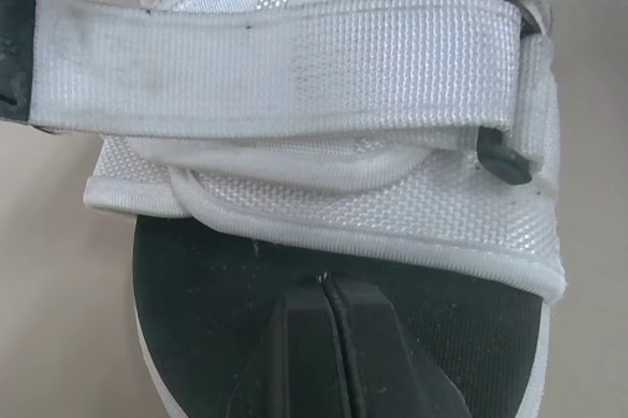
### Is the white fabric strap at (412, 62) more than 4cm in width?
No

